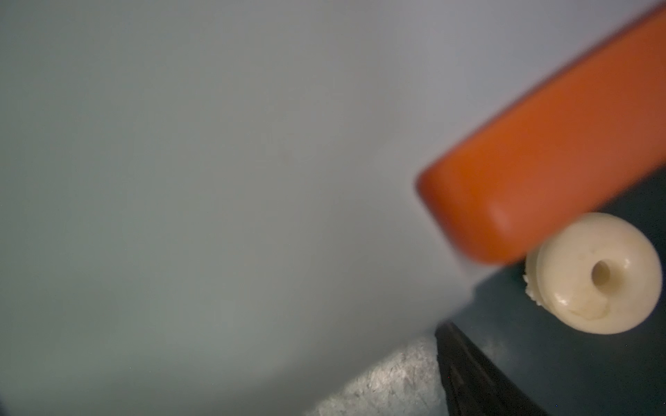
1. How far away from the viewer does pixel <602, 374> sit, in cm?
About 16.7 cm.
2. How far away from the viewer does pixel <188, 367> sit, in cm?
About 17.6 cm.
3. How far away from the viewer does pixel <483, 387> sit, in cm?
About 6.4 cm.
